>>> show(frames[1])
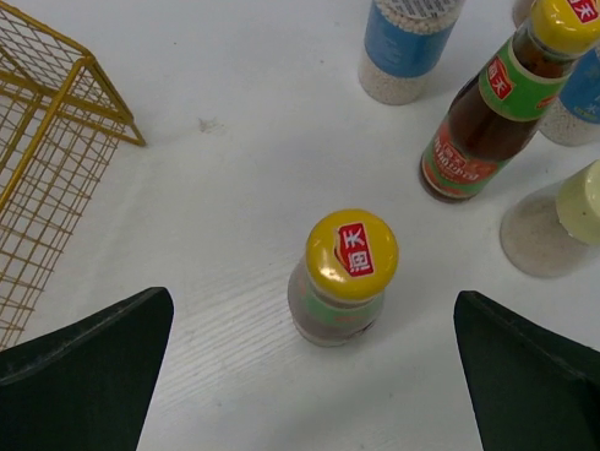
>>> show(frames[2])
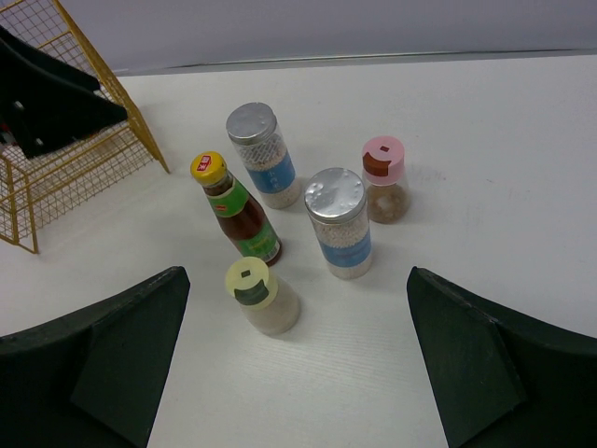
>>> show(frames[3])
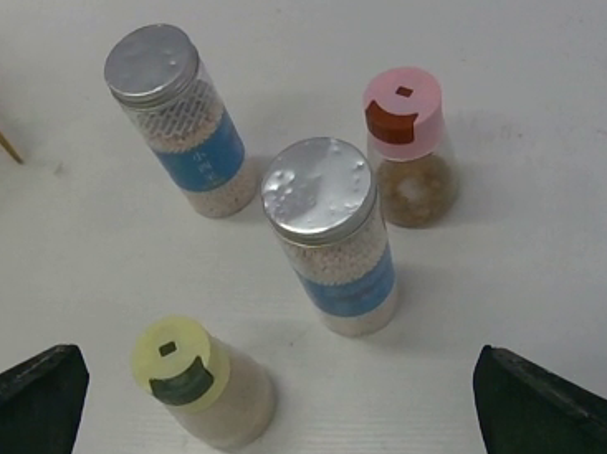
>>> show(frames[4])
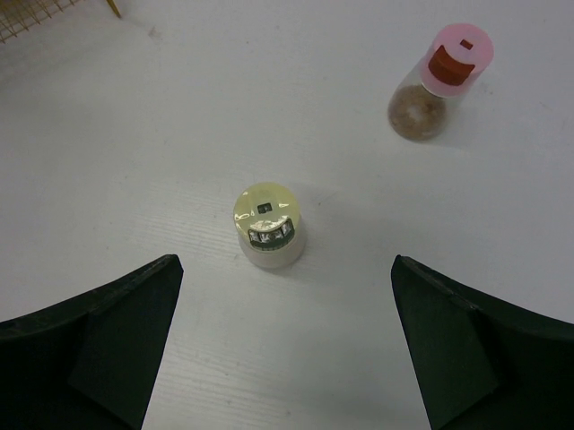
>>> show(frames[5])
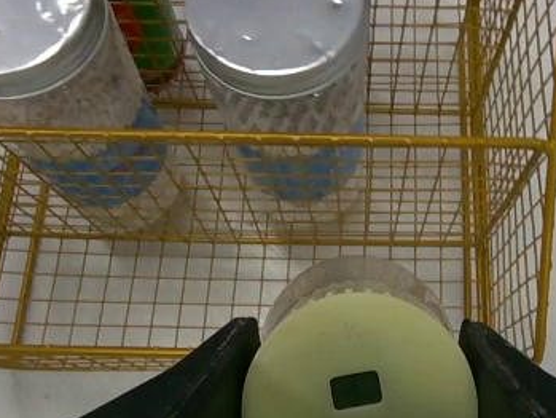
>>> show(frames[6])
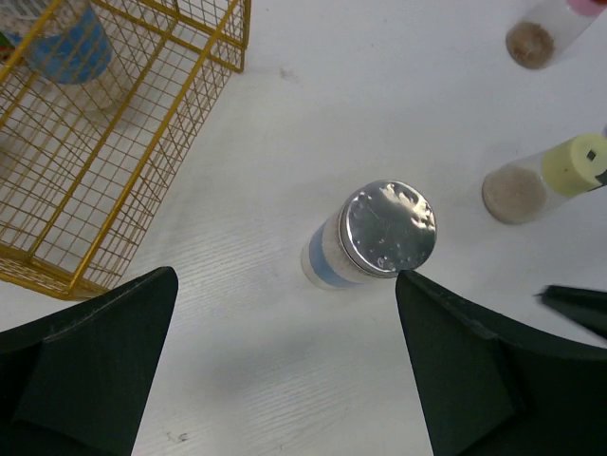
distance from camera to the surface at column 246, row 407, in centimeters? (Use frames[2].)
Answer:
around 40.3 centimetres
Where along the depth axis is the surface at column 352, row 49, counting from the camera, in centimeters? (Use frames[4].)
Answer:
around 39.0 centimetres
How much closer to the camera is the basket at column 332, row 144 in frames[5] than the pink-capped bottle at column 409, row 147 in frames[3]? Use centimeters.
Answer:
18.0 centimetres
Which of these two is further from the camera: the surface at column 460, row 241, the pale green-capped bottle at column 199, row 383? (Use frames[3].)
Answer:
the surface at column 460, row 241
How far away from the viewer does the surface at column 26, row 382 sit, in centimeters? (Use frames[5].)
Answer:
around 35.4 centimetres
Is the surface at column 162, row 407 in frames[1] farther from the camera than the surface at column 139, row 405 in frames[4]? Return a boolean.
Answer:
true
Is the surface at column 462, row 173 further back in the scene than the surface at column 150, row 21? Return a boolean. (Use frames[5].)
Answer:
true
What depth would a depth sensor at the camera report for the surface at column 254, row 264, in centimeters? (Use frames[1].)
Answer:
around 35.4 centimetres
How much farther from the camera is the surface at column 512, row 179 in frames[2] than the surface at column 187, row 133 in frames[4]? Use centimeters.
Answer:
9.5 centimetres
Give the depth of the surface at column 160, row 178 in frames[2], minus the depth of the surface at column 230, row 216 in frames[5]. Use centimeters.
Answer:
23.7 centimetres
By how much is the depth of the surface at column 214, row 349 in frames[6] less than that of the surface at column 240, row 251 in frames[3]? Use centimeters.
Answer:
16.4 centimetres
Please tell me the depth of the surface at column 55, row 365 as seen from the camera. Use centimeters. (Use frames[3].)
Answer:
around 12.9 centimetres
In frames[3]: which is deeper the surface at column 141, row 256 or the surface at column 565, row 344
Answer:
the surface at column 141, row 256
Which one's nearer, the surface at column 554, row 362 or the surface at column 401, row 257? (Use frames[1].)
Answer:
the surface at column 554, row 362
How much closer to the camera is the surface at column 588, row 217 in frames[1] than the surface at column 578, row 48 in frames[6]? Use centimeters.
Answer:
20.3 centimetres
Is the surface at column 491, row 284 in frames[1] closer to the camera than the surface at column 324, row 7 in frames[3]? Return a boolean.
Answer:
true
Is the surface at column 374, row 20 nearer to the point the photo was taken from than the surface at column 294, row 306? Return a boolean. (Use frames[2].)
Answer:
false
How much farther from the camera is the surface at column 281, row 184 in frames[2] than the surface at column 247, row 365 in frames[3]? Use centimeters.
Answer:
8.7 centimetres
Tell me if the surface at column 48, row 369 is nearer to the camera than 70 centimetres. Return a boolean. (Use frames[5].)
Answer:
true
